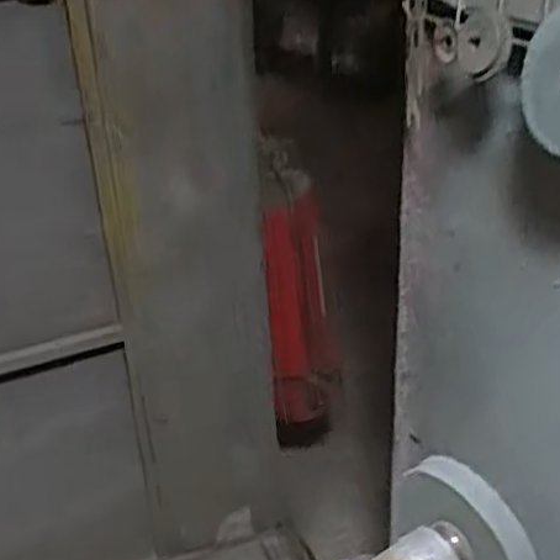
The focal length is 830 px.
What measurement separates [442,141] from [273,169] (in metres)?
0.692

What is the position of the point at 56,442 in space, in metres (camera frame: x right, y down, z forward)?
(-0.405, 0.293, 1.494)

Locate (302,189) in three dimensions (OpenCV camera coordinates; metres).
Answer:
(0.043, -0.169, 1.563)

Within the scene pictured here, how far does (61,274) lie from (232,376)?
1.255ft

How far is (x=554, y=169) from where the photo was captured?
729 millimetres

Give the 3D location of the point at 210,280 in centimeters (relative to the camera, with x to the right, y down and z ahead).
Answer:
(-12.2, 0.1, 145.9)

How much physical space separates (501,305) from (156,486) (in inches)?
37.80

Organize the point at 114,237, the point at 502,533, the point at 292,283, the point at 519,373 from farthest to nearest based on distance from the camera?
the point at 292,283 > the point at 114,237 > the point at 519,373 > the point at 502,533

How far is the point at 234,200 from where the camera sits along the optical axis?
1.513 m

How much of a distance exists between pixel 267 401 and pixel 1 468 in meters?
0.496

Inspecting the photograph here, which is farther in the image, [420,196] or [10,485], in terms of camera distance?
[10,485]

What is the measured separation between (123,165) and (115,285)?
0.237 m

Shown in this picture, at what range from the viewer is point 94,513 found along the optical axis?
1.593m

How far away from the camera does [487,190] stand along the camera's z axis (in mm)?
823

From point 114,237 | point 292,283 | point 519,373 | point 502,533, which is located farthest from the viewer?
point 292,283

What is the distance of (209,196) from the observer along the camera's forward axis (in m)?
1.486

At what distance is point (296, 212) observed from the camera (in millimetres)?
1579

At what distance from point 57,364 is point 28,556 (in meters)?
0.462

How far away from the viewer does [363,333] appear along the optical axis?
5.285 feet

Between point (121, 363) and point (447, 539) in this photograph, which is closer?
point (447, 539)

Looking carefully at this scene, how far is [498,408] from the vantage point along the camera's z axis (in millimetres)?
862

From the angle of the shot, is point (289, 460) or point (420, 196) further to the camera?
point (289, 460)

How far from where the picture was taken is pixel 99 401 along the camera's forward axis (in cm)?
146.2
